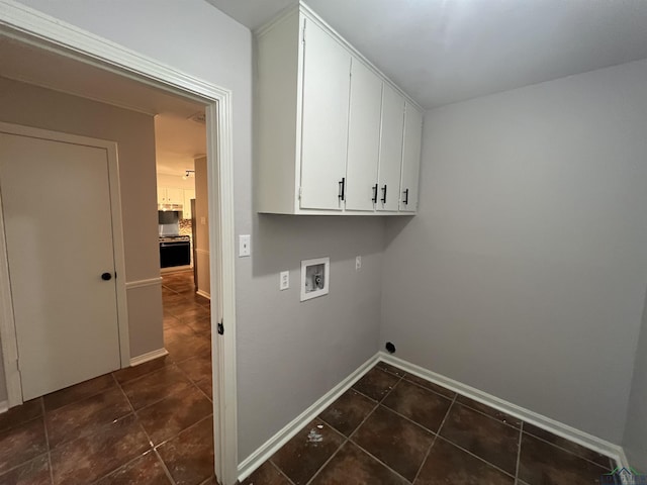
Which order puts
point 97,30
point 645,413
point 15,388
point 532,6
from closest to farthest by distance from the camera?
point 97,30 < point 532,6 < point 645,413 < point 15,388

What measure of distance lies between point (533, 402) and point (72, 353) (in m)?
3.82

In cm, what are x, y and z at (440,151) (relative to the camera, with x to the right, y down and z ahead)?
(103, -81, 225)

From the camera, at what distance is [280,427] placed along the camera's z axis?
1738 millimetres

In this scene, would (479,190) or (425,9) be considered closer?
(425,9)

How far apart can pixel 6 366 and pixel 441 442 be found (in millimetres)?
3242

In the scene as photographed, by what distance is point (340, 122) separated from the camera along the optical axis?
4.72ft

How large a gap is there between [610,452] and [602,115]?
220 cm

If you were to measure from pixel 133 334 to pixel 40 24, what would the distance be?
8.53 feet

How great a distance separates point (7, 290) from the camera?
190 centimetres

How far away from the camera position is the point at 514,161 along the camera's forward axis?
1.92 metres

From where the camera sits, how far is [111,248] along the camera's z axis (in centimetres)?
235

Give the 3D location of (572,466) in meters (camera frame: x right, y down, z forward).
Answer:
(1.58, 1.42, 1.62)

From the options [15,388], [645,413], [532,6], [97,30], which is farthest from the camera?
[15,388]

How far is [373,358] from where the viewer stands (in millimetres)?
2686

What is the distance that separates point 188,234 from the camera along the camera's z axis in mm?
7105

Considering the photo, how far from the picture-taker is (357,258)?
7.53 ft

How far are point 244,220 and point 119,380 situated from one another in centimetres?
221

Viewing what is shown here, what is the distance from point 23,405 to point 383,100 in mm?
3566

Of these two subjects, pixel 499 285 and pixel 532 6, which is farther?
pixel 499 285

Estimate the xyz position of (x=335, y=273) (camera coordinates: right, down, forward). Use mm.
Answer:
(94, 249, 2066)

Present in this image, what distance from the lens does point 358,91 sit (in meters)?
1.54

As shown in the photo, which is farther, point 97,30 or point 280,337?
point 280,337
